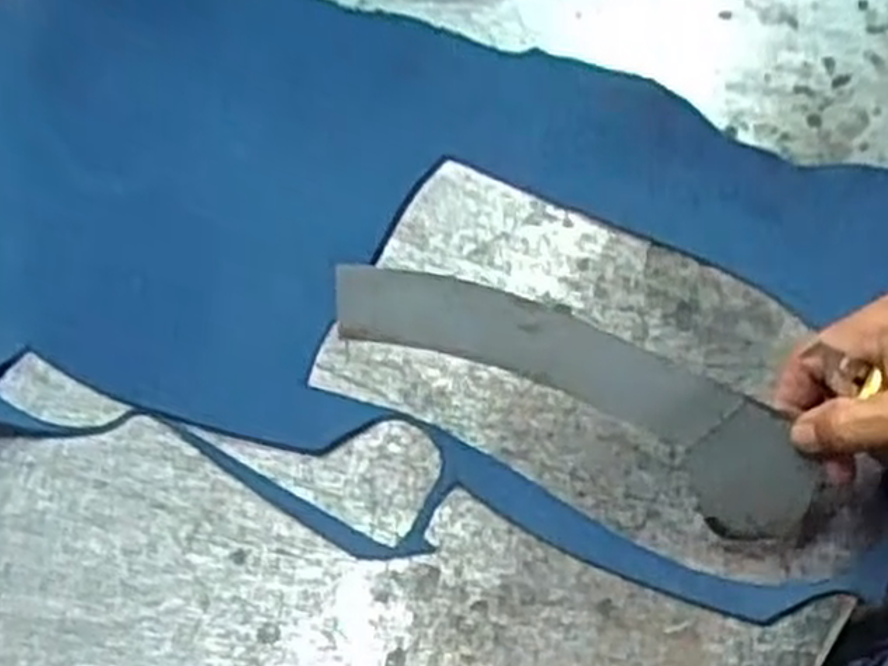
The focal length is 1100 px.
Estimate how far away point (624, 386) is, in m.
0.47
